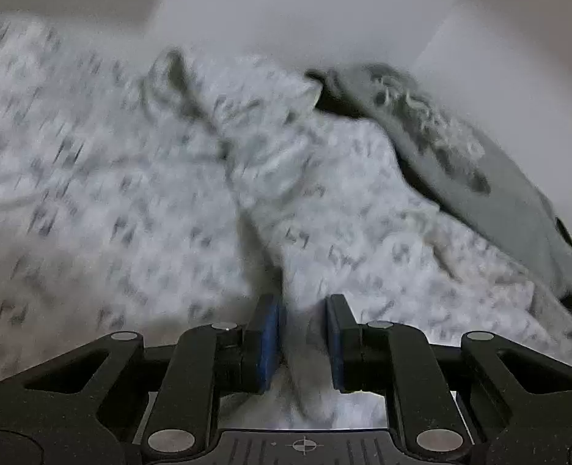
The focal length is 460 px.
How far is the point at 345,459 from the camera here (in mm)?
60

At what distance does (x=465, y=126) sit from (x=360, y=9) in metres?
0.250

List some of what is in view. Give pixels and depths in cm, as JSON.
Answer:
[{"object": "patterned shirt", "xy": [51, 193], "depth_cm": 14.9}]

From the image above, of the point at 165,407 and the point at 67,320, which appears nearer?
the point at 165,407

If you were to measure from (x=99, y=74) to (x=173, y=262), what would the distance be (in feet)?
0.384

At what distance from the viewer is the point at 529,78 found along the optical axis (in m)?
0.585

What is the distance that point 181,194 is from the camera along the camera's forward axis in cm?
20.2

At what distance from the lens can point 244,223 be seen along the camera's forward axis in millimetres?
214

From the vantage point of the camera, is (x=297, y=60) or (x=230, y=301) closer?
(x=230, y=301)

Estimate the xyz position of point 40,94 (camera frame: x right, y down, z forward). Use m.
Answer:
(-0.106, -0.057, 0.169)

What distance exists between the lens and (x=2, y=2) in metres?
0.168

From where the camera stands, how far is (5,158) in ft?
0.459

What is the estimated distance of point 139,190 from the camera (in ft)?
0.604

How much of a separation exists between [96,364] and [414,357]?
0.064 meters

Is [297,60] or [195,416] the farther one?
[297,60]

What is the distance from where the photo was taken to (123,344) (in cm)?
9.1

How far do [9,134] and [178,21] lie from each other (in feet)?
0.541

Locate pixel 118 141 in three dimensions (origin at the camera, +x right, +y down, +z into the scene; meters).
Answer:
(-0.076, -0.040, 0.192)
